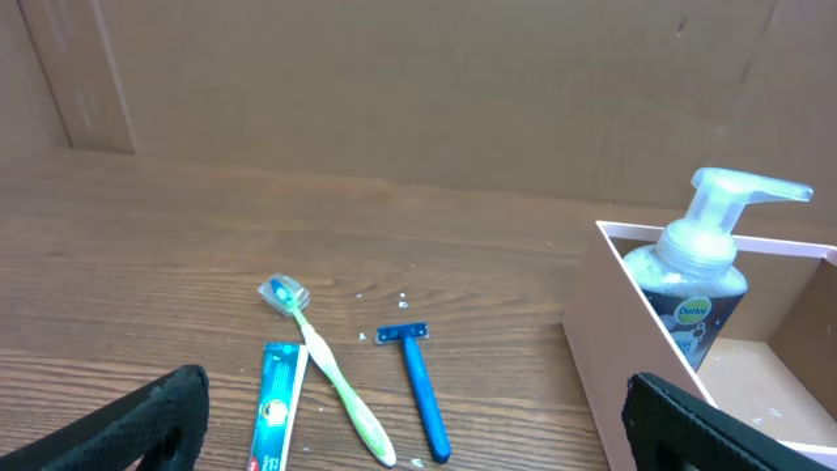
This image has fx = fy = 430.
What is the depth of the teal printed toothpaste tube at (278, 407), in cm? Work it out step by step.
True size ≈ 2.3 cm
Edges: (259, 405), (295, 410)
Apparent size = √((295 - 259)² + (410 - 405)²) = 36 px
Depth = focal length · true size / apparent size = 430 · 2.3 / 36 = 27.5 cm
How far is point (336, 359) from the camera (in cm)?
31.7
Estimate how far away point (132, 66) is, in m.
0.55
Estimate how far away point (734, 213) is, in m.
0.26
